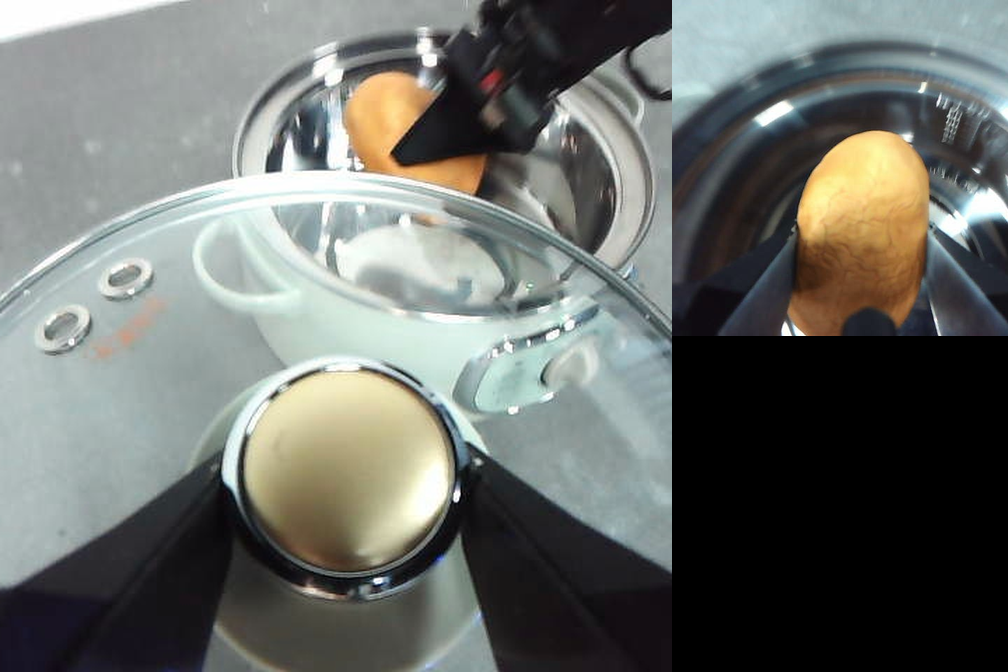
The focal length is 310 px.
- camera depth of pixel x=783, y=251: 10cm
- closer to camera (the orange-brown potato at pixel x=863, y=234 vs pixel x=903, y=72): the orange-brown potato at pixel x=863, y=234
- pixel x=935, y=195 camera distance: 20cm
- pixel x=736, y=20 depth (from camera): 36cm
